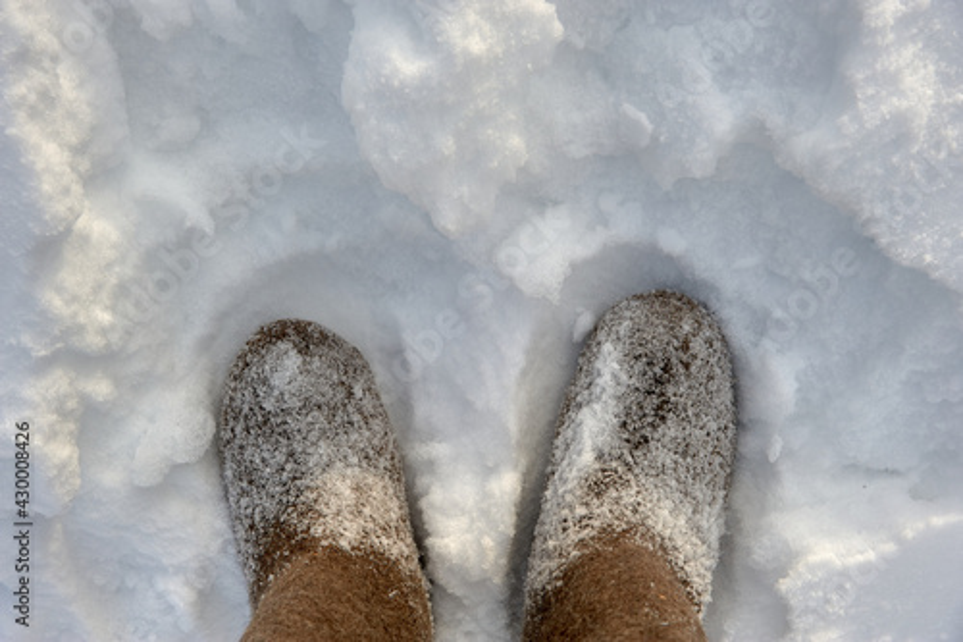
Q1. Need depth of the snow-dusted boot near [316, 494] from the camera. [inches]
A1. 25.4 in.

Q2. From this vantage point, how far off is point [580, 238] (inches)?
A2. 25.0 in.

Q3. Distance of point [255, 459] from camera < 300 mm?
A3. No.

